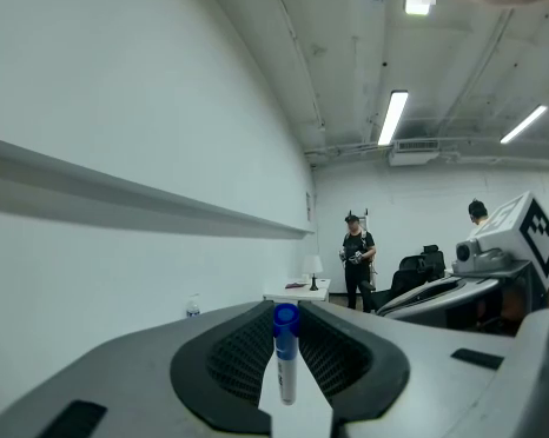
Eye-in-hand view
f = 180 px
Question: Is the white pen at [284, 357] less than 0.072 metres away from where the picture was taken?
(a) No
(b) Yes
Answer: (a)

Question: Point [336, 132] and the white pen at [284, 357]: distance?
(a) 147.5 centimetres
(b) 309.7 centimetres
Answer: (b)

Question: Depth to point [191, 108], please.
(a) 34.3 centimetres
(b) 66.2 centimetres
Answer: (b)

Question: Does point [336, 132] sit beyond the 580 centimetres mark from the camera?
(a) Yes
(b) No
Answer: (b)

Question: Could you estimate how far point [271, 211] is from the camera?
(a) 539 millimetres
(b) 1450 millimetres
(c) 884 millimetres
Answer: (b)

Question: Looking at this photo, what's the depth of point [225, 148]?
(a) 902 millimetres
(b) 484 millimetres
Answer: (a)

